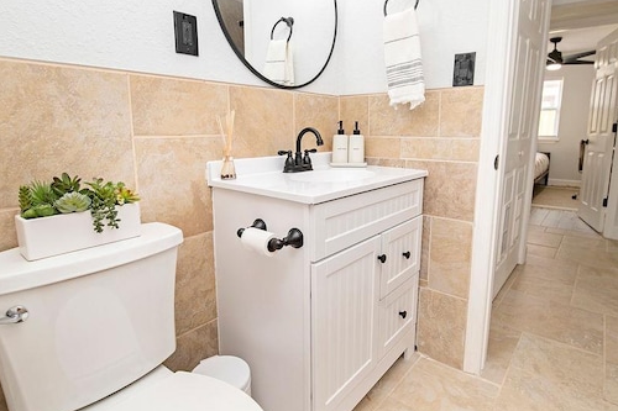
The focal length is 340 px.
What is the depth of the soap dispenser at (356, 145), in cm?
164.8
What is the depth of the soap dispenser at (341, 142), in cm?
166.0
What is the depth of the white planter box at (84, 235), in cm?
78.9
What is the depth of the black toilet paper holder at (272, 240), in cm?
94.8
